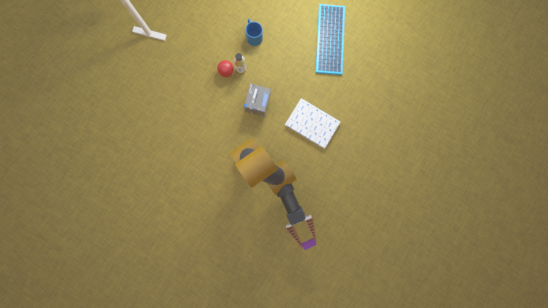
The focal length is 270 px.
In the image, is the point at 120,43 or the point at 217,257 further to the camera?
the point at 120,43

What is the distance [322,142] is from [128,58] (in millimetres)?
1011

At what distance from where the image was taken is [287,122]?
1.263 metres

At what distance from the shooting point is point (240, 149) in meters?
1.048

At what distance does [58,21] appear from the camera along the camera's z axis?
4.260 ft

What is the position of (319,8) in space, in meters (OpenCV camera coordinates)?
(0.228, -0.726, 1.345)

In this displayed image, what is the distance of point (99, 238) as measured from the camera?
1.190m

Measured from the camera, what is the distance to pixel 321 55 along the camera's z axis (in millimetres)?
1314

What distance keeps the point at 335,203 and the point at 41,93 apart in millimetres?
1459

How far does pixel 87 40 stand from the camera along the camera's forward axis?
1293mm

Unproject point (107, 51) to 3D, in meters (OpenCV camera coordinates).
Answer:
(-0.799, -0.491, 1.291)

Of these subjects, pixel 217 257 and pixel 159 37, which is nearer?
pixel 217 257

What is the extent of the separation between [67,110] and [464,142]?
1.891m

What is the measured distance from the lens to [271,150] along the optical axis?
126.6 cm

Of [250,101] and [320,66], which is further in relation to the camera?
[320,66]

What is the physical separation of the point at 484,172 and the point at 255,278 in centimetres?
119.4

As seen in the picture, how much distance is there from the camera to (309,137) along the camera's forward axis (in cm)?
125.9
